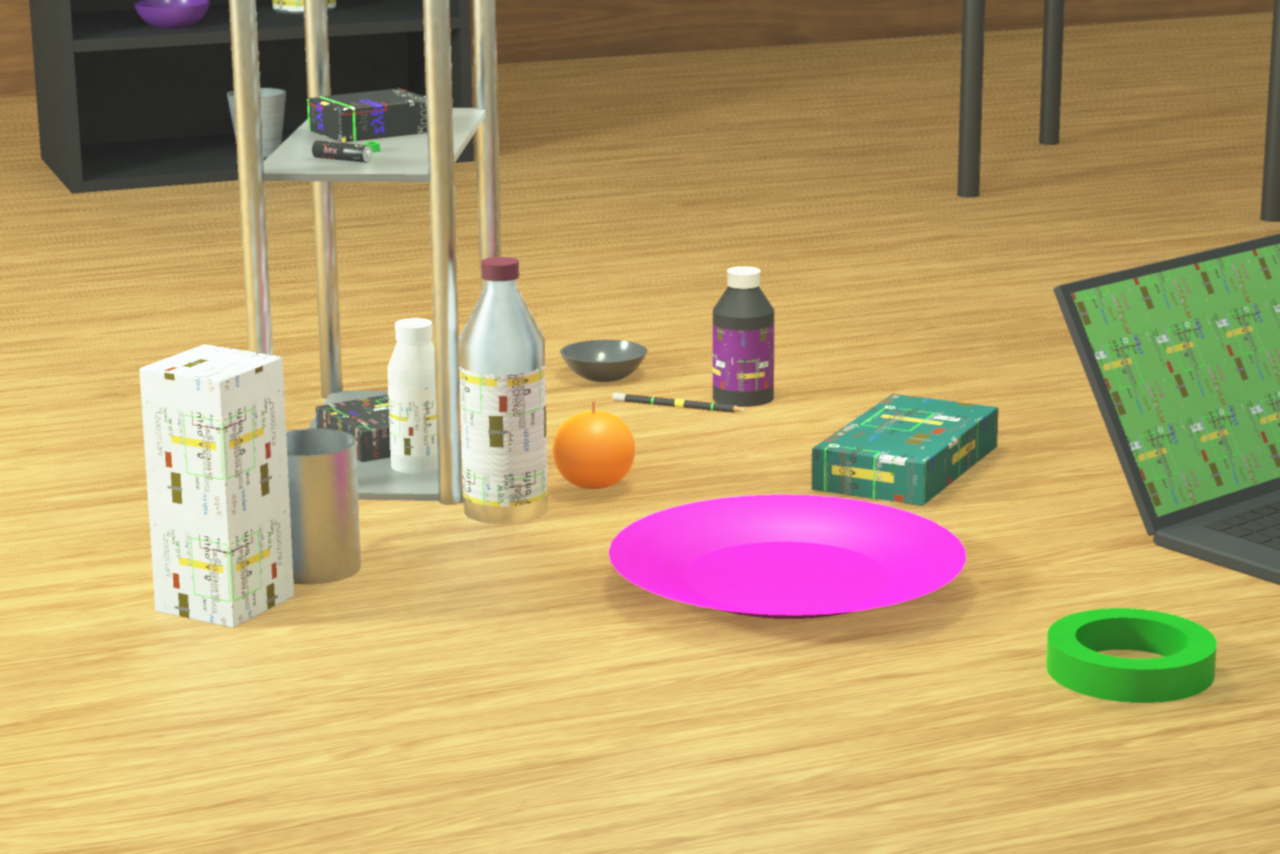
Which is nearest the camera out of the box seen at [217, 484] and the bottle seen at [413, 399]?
box
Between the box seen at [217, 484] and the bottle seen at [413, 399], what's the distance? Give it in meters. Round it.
0.4
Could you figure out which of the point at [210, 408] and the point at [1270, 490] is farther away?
point at [1270, 490]
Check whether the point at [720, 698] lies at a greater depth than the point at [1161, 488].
no
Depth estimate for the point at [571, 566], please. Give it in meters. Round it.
2.0
